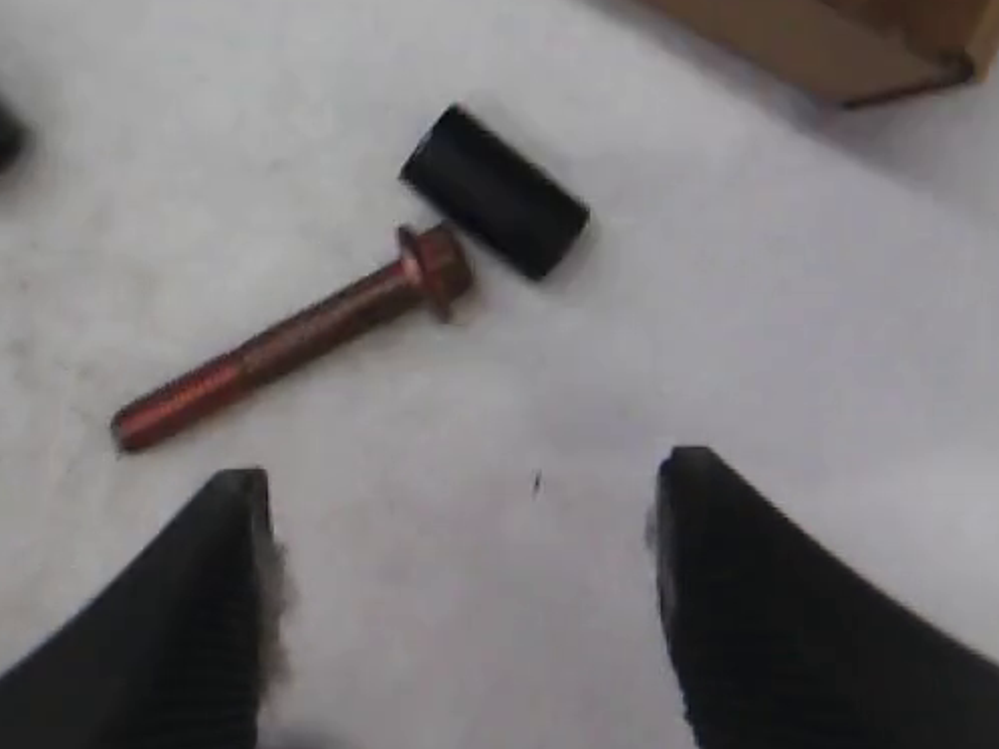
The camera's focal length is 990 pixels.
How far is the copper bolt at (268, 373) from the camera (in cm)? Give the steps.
Real size ≈ 7.0 cm
Edges: (160, 444), (463, 248)
Size in the image = √((463 − 160)² + (444 − 248)²) = 361 px
Depth = focal length × real size ÷ size in the image = 990 × 7.0 ÷ 361 = 19.2 cm
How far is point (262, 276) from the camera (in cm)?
19.0
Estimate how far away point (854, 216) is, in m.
0.19
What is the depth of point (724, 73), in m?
0.19
